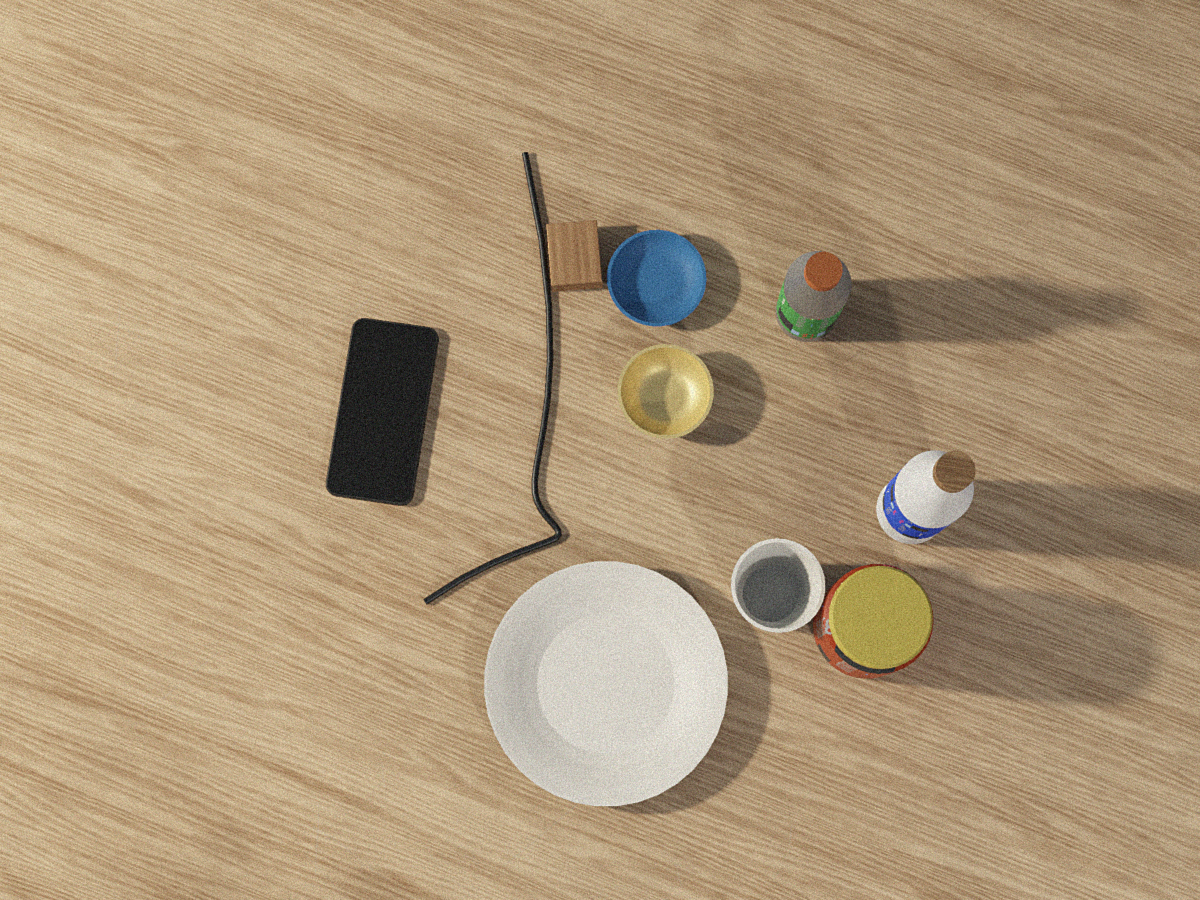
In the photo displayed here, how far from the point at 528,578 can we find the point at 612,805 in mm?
207

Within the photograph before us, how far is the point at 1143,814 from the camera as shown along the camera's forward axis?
169.7 cm

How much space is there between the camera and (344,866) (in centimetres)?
169.6

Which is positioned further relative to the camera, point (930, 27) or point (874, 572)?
point (930, 27)

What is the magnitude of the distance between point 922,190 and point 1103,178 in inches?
6.34

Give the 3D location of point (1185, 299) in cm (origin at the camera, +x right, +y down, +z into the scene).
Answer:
(51.5, -13.2, 176.7)

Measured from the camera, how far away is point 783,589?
1.73 meters

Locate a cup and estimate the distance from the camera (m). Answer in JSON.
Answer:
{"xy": [778, 585], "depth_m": 1.726}

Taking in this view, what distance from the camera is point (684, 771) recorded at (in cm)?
168.3

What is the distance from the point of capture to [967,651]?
172.0 centimetres

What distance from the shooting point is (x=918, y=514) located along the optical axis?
62.73 inches

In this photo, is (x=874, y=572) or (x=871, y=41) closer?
(x=874, y=572)

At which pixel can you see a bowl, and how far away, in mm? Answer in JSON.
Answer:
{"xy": [656, 278], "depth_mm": 1770}

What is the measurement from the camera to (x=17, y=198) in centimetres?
179.0

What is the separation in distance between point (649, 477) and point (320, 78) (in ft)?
1.53

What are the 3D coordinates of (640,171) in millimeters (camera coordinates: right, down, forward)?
(36, -248, 1789)

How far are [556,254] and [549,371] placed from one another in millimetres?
102

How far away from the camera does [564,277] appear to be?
175.0 cm
